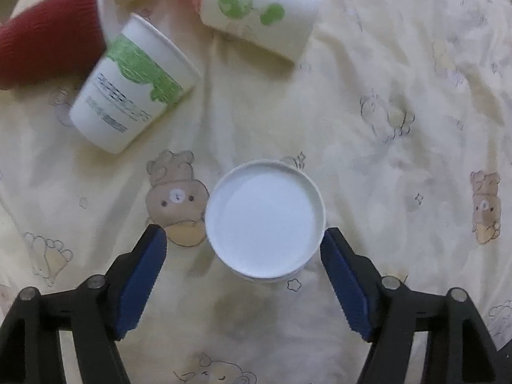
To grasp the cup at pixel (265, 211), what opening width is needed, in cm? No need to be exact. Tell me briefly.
The cup at pixel (265, 211) is approximately 5 centimeters in width.
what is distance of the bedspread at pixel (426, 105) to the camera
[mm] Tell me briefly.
The depth of the bedspread at pixel (426, 105) is 189 millimeters.
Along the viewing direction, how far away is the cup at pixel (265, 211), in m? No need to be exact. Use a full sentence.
Looking through the camera, the cup at pixel (265, 211) is about 0.11 meters away.
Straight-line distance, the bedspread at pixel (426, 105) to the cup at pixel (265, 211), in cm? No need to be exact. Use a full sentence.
The 3D distance between the bedspread at pixel (426, 105) and the cup at pixel (265, 211) comes to 19 centimeters.
